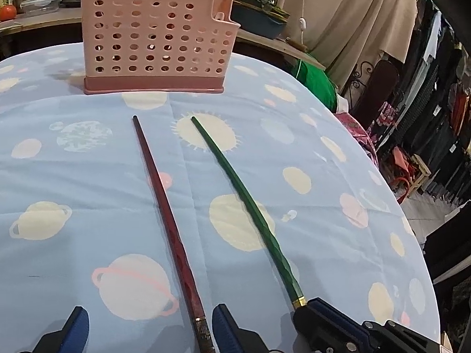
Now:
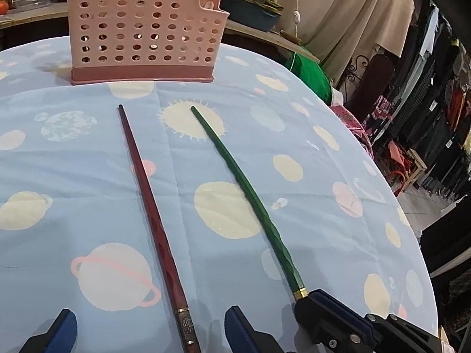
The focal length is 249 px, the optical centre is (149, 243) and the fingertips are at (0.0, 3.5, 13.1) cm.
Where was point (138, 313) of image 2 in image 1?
[157, 322]
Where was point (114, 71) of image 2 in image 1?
[127, 81]
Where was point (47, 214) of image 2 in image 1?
[67, 225]
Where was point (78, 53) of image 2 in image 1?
[92, 62]
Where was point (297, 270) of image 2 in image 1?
[297, 280]
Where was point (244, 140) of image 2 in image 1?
[255, 152]
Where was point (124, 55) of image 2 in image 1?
[138, 65]
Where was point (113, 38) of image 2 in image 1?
[127, 48]
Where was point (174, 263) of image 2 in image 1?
[192, 274]
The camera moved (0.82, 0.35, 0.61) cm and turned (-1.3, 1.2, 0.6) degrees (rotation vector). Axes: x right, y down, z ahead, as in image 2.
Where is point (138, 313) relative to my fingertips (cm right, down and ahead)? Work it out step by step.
Same point in image 1: (157, 322)
Lens distortion: small
With the camera's turn undone = (157, 322) rotated by (1.3, -1.2, -0.6) degrees = (153, 316)
Shift in x = 153 − 138 = 15 px
Pixels from centre = 153 − 149 = 4 px
Depth = (focal length × move right − pixels from centre × move ahead) / shift = (249 × 0.82 − 4 × 0.61) / 15 = (204.18 − 2.44) / 15 = 201.74 / 15 = 13.4 cm
Right of the camera = (x − centre x) × depth / focal length = (138 − 149) × 13.4 / 249 = -0.6 cm
Down from the camera = (y − centre y) × depth / focal length = (313 − 243) × 13.4 / 249 = 3.8 cm
From the fingertips = (right, down, depth) − fingertips = (-0.6, 3.8, 13.4) − (0.0, 3.5, 13.1) = (-0.6, 0.3, 0.3) cm
Between the fingers? yes
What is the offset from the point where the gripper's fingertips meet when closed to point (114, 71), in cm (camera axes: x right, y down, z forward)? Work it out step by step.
Same point in image 1: (127, 81)
Lens distortion: too large to triangulate
Estimated depth ≈ 23.6 cm
Right of the camera ≈ -4.0 cm
Down from the camera ≈ -19.9 cm
From the fingertips = (right, down, depth) − fingertips = (-4.0, -19.9, 23.6) − (0.0, 3.5, 13.1) = (-4.0, -23.4, 10.5) cm
Between the fingers? no
